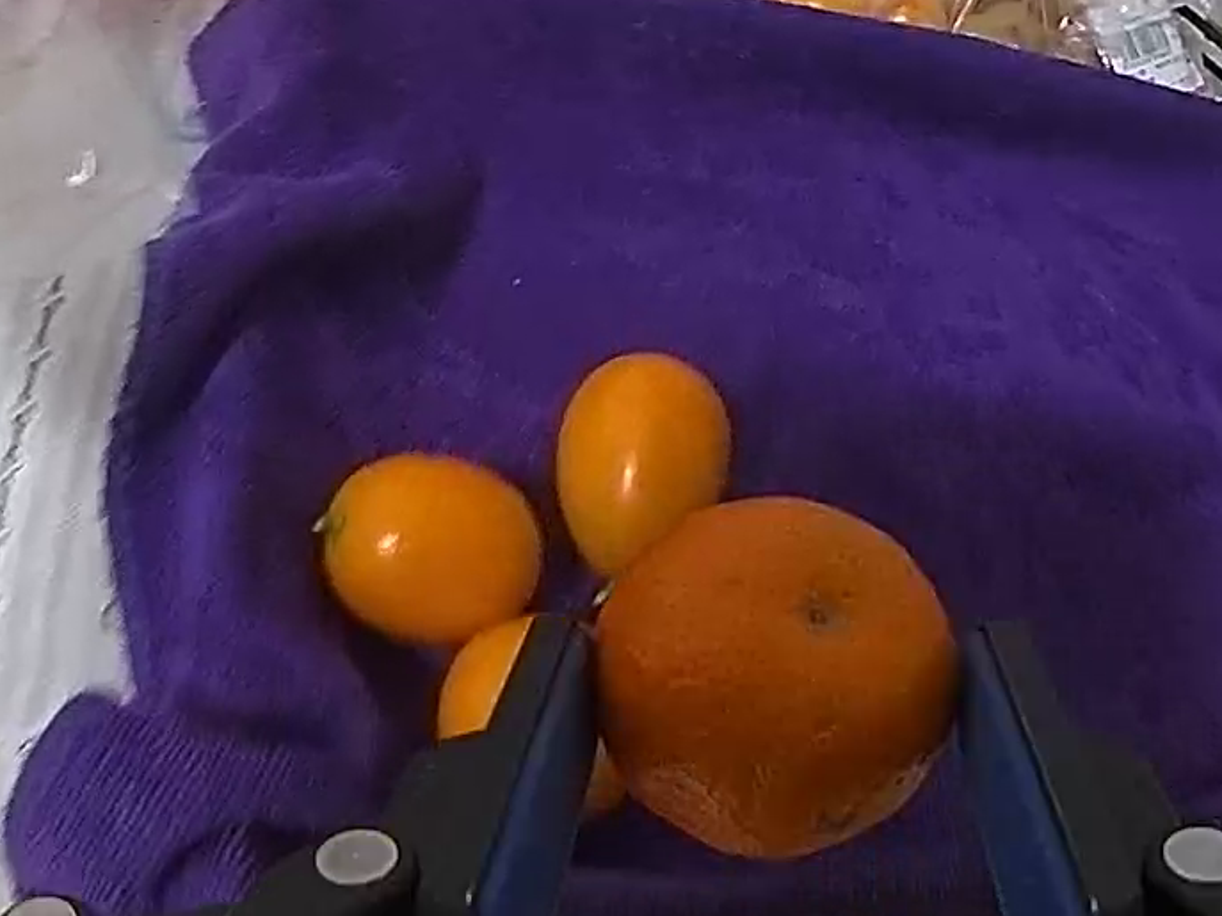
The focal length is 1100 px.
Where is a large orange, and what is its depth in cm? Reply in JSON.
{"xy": [778, 674], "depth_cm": 10.8}
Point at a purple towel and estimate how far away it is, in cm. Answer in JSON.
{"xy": [1094, 337], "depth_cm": 28.2}
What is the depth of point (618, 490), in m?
0.184
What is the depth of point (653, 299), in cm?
24.0
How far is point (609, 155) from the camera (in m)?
0.260
